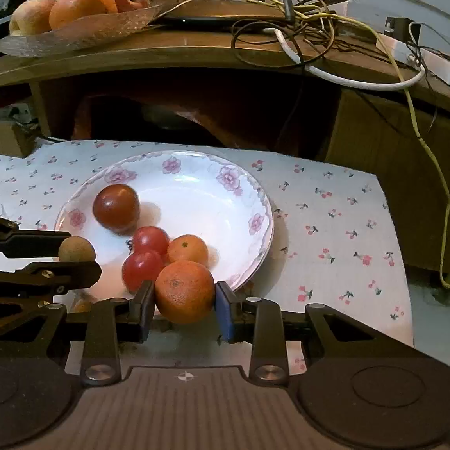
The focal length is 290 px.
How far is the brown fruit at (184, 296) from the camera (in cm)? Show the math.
Real span ≈ 3.2 cm
Endpoints: (184, 260), (184, 323)
Apparent span = 323 − 260 = 63 px
Distance = focal length × real span ÷ apparent span = 290 × 3.2 ÷ 63 = 14.7 cm
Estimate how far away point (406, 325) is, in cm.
17.1
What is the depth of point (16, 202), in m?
0.314
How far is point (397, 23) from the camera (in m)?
0.295
